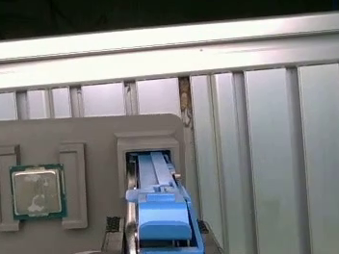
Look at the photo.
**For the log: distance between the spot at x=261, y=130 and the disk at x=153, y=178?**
Straight line: 0.13 meters.

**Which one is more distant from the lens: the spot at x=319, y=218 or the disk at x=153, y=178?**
Probably the spot at x=319, y=218.

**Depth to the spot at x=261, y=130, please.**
0.29 meters.

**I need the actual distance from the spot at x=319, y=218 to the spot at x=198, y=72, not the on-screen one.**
Straight line: 0.14 meters.

